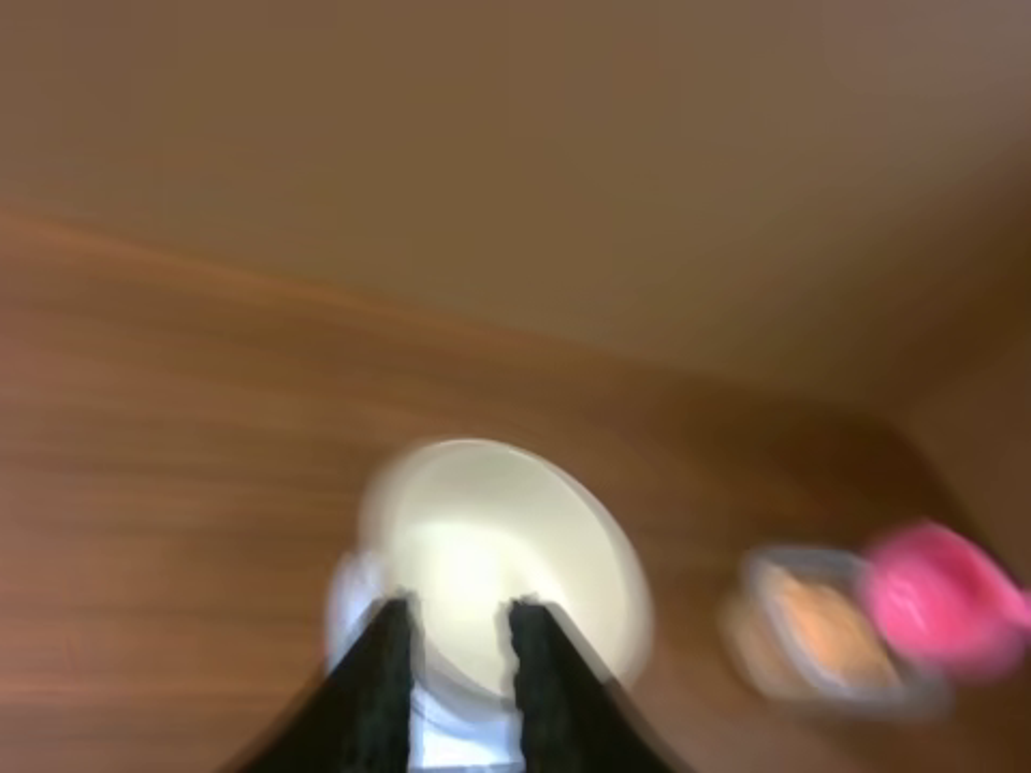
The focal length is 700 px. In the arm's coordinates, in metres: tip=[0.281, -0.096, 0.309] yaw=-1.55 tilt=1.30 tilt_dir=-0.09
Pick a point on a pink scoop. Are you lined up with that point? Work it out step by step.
Pink scoop: pixel (954, 615)
Going straight down, the gripper lands: below the image
Offset right in the image ≈ 0.368 m
Offset up in the image ≈ 0.162 m
Image right, in the arm's axes = (cos(yaw), sin(yaw)) = (cos(-1.55), sin(-1.55)) = (0.021, -1.000)
Image up, in the arm's axes = (-sin(yaw), cos(yaw)) = (1.000, 0.021)
Move = offset right × image right + offset up × image up = 0.368 × (0.021, -1.000) + 0.162 × (1.000, 0.021) = (0.170, -0.365) m
New position = tip + move = (0.281, -0.096) + (0.170, -0.365) = (0.451, -0.461) m
Length of the move = √(0.170² + (-0.365)²) = 0.403 m
Lined up (within 0.02 m)? 0.403 ≥ 0.02, so no
